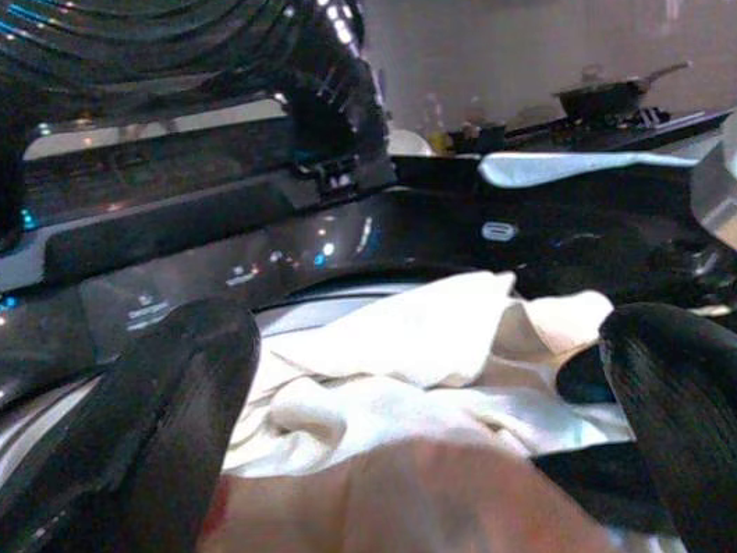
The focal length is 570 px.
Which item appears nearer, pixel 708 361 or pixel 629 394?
pixel 708 361

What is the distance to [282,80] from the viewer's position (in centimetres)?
51.6

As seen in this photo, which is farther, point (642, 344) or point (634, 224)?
point (634, 224)

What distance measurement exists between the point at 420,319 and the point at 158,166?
34.1 centimetres

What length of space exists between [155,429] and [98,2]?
1.487 feet

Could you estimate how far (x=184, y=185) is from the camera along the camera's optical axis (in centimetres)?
51.5

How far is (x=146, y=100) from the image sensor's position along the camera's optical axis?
456 millimetres

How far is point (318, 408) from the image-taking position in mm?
211

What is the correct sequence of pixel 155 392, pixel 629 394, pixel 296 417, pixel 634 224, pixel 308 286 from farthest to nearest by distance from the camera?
pixel 308 286 → pixel 634 224 → pixel 296 417 → pixel 629 394 → pixel 155 392

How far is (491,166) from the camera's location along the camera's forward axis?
50.6 cm

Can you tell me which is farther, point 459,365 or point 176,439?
point 459,365

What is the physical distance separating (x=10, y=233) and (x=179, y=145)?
0.490ft

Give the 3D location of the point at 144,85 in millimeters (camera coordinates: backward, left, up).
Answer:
(-450, 177, 151)

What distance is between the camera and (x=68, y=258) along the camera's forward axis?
46.7cm

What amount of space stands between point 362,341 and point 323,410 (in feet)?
0.145

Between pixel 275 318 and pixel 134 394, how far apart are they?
0.532m

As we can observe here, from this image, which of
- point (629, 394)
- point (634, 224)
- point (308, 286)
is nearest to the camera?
point (629, 394)

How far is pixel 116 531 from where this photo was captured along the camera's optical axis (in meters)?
0.063

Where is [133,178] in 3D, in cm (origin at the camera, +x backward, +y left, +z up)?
(-49.2, 20.2, 8.4)

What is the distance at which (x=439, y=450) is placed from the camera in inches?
5.70

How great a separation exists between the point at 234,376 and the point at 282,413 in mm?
130

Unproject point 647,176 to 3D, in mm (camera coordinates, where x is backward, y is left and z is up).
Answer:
(-396, -198, 71)

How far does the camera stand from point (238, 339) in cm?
9.3
